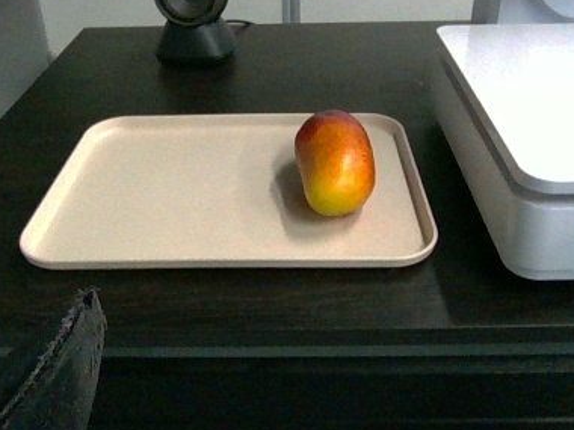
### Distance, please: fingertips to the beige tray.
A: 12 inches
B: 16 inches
B

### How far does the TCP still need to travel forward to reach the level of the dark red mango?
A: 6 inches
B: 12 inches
B

